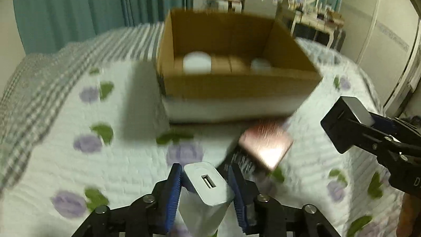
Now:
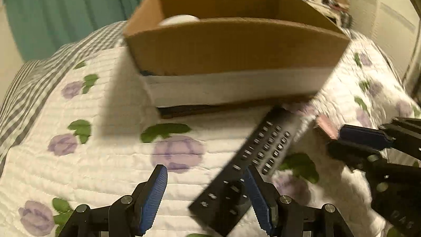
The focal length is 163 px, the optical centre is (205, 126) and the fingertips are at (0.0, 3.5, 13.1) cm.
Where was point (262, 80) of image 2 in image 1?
[250, 106]
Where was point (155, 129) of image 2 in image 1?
[167, 134]
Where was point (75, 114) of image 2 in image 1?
[95, 116]
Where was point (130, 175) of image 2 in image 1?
[151, 171]
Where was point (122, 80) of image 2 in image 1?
[136, 90]
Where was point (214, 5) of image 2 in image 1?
[217, 33]
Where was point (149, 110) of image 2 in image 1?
[161, 118]
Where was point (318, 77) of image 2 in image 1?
[294, 103]
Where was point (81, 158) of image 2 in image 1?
[108, 156]
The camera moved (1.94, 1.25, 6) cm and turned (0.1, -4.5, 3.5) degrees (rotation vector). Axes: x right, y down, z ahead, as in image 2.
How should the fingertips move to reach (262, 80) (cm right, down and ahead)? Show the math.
In image 1: (250, 106)
Lens distortion: small
Corrected for the turn = (250, 106) rotated by (-0.1, 4.5, -3.5) degrees = (263, 103)
Disparity in y = 103 - 80 = 23 px
Pixels from centre = 103 - 126 = -23 px
Depth = (focal length · move down - pixels from centre · move ahead) / disparity = (163 · 1.25 - (-23) · 6) / 23 = (203.75 - (-138)) / 23 = 341.75 / 23 = 14.9 cm
Right of the camera ≈ 5.7 cm
Down from the camera ≈ -4.6 cm
Offset = (right, down, depth) - fingertips = (5.7, -4.6, 14.9) - (0.0, 3.5, 13.1) = (5.7, -8.1, 1.8) cm
Would the fingertips close on that exact spot? no
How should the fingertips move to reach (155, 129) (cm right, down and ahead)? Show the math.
In image 1: (167, 134)
Lens distortion: small
Corrected for the turn = (167, 134) rotated by (-0.1, 4.5, -3.5) degrees = (181, 136)
Disparity in x = 181 - 155 = 26 px
Pixels from centre = 181 - 205 = -24 px
Depth = (focal length · move right - pixels from centre · move ahead) / disparity = (163 · 1.94 - (-24) · 6) / 26 = (316.22 - (-144)) / 26 = 460.22 / 26 = 17.7 cm
Right of the camera ≈ -5.6 cm
Down from the camera ≈ 0.3 cm
Offset = (right, down, depth) - fingertips = (-5.6, 0.3, 17.7) - (0.0, 3.5, 13.1) = (-5.6, -3.2, 4.6) cm
Would the fingertips close on that exact spot? no
